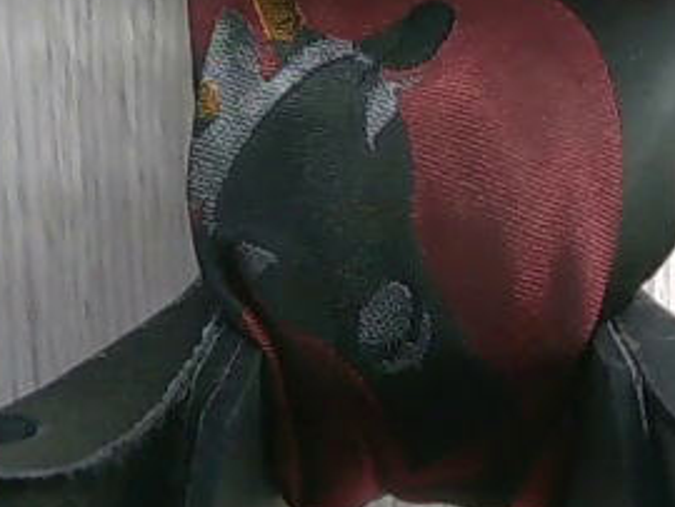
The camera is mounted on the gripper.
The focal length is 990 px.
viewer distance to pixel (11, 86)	154 millimetres
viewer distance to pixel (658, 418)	77 millimetres
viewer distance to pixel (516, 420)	103 millimetres
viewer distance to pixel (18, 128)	156 millimetres
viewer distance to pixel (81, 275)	162 millimetres
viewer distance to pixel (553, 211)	95 millimetres
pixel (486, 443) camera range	104 millimetres
